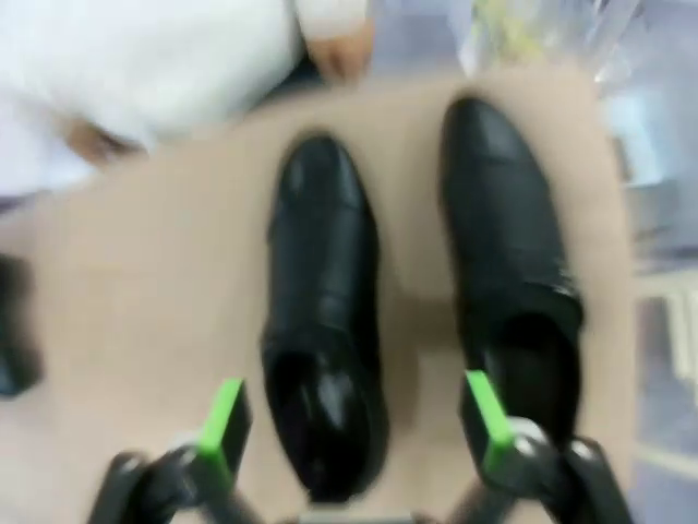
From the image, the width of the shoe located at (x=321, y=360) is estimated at 69 mm.
